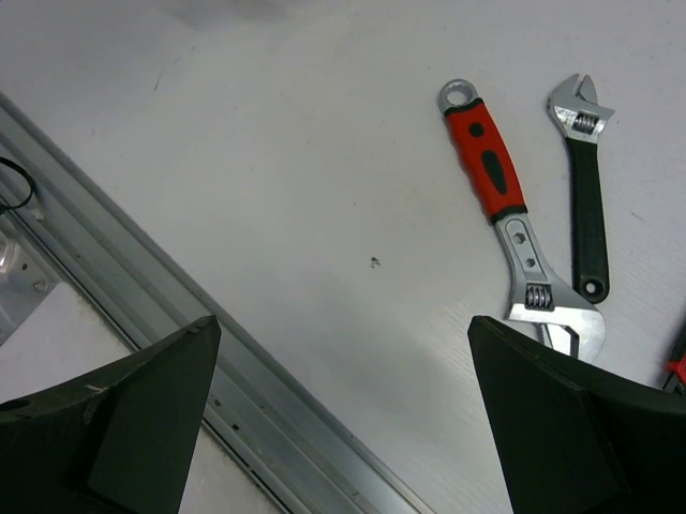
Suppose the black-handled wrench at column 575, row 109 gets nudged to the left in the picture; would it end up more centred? Yes.
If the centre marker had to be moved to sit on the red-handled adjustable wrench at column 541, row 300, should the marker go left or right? Right.
